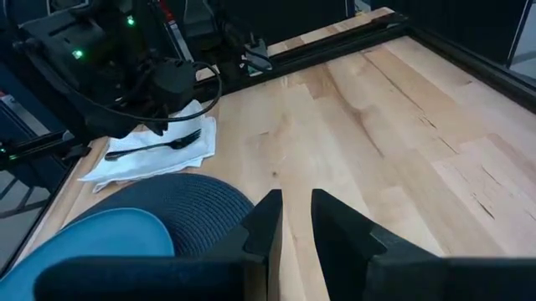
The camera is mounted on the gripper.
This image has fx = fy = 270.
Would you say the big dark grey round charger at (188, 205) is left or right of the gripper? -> left
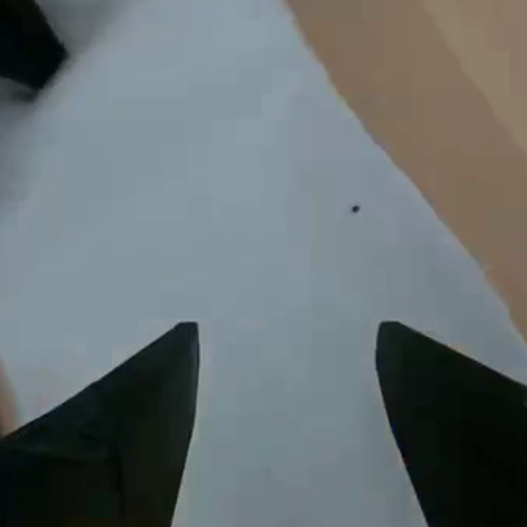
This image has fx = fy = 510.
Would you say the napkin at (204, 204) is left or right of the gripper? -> left
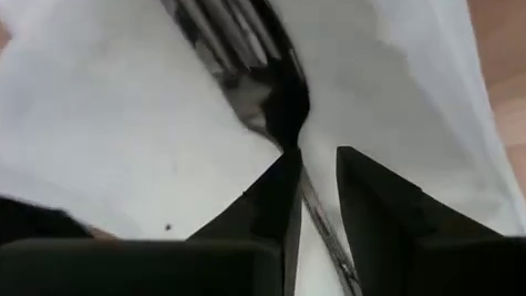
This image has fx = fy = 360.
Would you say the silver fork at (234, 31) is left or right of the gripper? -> left
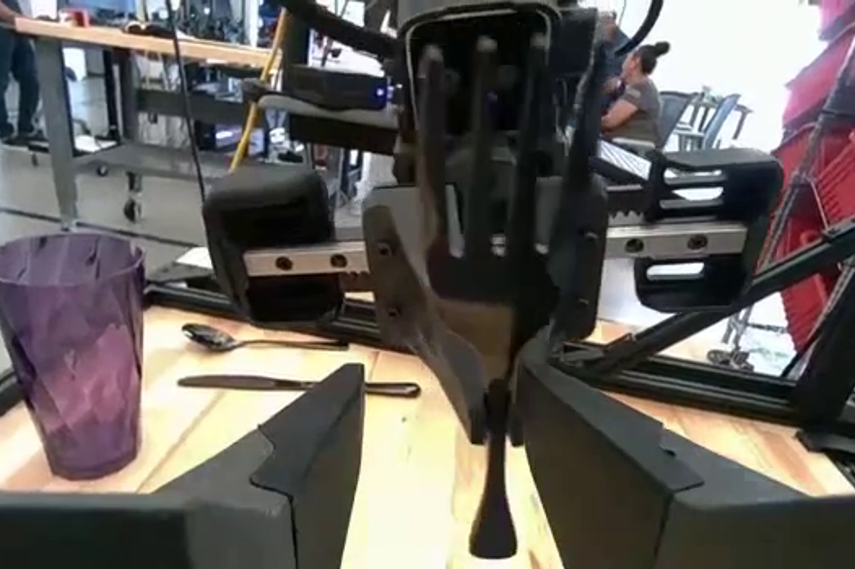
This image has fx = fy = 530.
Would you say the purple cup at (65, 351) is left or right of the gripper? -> left
